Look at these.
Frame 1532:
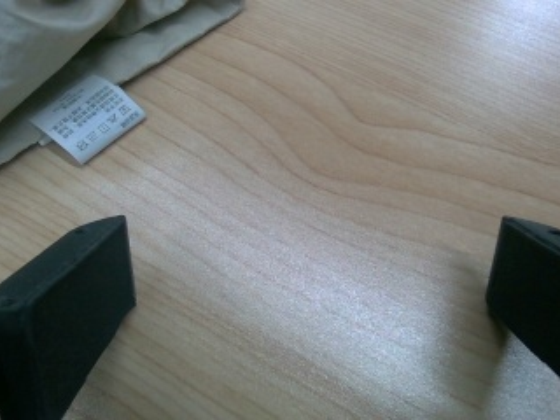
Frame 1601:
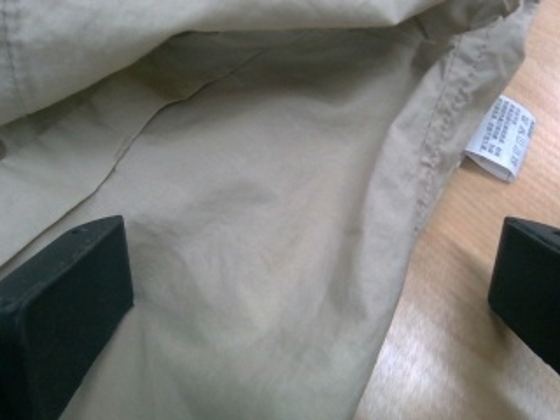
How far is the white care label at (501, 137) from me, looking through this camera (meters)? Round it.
Looking through the camera, the white care label at (501, 137) is about 0.11 meters away.

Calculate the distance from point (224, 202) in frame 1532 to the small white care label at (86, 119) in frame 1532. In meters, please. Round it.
Measured point to point, point (224, 202) in frame 1532 and the small white care label at (86, 119) in frame 1532 are 0.05 meters apart.

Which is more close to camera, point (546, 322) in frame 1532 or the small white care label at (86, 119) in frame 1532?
Of point (546, 322) in frame 1532 and the small white care label at (86, 119) in frame 1532, nearest the camera position is point (546, 322) in frame 1532.

